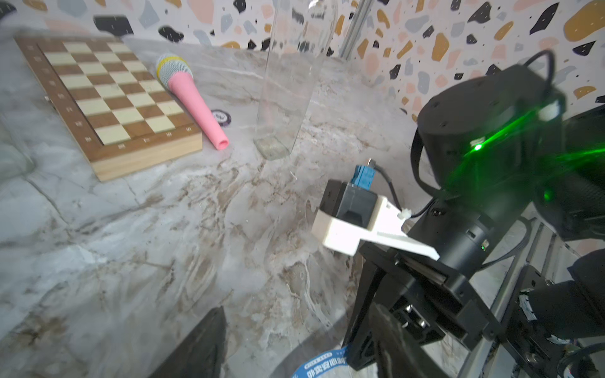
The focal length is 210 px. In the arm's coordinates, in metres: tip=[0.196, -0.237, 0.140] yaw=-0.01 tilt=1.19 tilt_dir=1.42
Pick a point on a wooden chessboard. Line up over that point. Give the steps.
Wooden chessboard: at (131, 128)
Spot straight below the gripper: (249, 352)
Gap right in the image ≈ -0.176 m
Gap up in the image ≈ 0.198 m
Image right, in the arm's axes = (cos(yaw), sin(yaw)) = (cos(-0.01), sin(-0.01)) = (1.000, -0.010)
Image up, in the arm's axes = (-sin(yaw), cos(yaw)) = (0.010, 1.000)
Move = gap right × image right + gap up × image up = -0.176 × (1.000, -0.010) + 0.198 × (0.010, 1.000) = (-0.174, 0.200) m
New position = tip + move = (0.196, -0.237) + (-0.174, 0.200) = (0.022, -0.037) m
Distance to move = √((-0.174)² + 0.200²) = 0.265 m
Lined up to begin with (within 0.02 m)? 0.265 ≥ 0.02, so no
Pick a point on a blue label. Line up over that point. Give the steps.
Blue label: at (332, 358)
Spot straight below the gripper: (249, 352)
Gap right in the image ≈ 0.068 m
Gap up in the image ≈ -0.005 m
Image right, in the arm's axes = (cos(yaw), sin(yaw)) = (cos(-0.01), sin(-0.01)) = (1.000, -0.010)
Image up, in the arm's axes = (-sin(yaw), cos(yaw)) = (0.010, 1.000)
Move = gap right × image right + gap up × image up = 0.068 × (1.000, -0.010) + (-0.005) × (0.010, 1.000) = (0.068, -0.006) m
New position = tip + move = (0.196, -0.237) + (0.068, -0.006) = (0.264, -0.243) m
Distance to move = √(0.068² + (-0.006)²) = 0.068 m
Lined up to begin with (within 0.02 m)? 0.068 ≥ 0.02, so no
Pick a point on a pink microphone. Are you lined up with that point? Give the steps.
Pink microphone: at (175, 75)
Spot straight below the gripper: (249, 352)
Gap right in the image ≈ -0.167 m
Gap up in the image ≈ 0.316 m
Image right, in the arm's axes = (cos(yaw), sin(yaw)) = (cos(-0.01), sin(-0.01)) = (1.000, -0.010)
Image up, in the arm's axes = (-sin(yaw), cos(yaw)) = (0.010, 1.000)
Move = gap right × image right + gap up × image up = -0.167 × (1.000, -0.010) + 0.316 × (0.010, 1.000) = (-0.164, 0.318) m
New position = tip + move = (0.196, -0.237) + (-0.164, 0.318) = (0.032, 0.081) m
Distance to move = √((-0.164)² + 0.318²) = 0.358 m
Lined up (within 0.02 m)? 0.358 ≥ 0.02, so no
